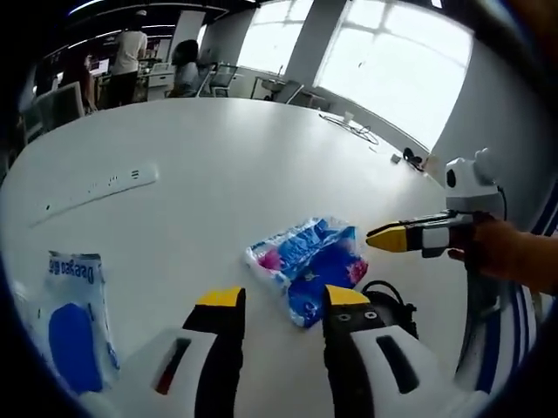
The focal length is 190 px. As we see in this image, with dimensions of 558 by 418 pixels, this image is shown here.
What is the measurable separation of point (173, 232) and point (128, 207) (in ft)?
0.27

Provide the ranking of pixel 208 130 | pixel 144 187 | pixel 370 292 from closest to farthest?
pixel 370 292
pixel 144 187
pixel 208 130

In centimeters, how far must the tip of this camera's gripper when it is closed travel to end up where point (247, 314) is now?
6.4

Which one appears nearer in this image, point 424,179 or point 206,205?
point 206,205

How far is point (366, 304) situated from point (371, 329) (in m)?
0.02

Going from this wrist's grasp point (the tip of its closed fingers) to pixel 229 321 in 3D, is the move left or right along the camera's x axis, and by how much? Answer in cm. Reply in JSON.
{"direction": "left", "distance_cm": 2.2}

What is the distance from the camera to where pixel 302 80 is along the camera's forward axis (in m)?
2.22

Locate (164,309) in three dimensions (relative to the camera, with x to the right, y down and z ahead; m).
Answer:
(-0.108, 0.093, 0.122)

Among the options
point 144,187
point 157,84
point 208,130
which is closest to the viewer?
point 144,187

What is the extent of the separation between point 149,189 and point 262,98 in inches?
113.39

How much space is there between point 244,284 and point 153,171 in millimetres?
236

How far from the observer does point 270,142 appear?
452 millimetres

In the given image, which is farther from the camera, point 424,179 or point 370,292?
point 424,179

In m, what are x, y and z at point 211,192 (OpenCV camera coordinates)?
(-0.105, -0.021, 0.252)

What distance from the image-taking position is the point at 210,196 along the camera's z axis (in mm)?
247

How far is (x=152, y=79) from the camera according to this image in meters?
1.52

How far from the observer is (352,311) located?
0.08m

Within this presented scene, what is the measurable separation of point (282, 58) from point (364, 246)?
3.34 m

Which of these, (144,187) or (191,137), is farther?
(191,137)

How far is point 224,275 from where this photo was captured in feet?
0.56

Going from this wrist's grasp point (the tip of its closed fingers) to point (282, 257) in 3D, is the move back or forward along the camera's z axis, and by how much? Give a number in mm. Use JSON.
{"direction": "forward", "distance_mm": 71}

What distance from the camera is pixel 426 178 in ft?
3.04

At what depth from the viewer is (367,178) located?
489 mm

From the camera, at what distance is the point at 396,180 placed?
1.933 feet

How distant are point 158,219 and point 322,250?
0.20 metres

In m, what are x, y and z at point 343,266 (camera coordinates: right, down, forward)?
(0.075, 0.073, 0.212)

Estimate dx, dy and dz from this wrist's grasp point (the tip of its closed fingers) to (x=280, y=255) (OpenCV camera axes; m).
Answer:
(-0.001, 0.002, 0.072)
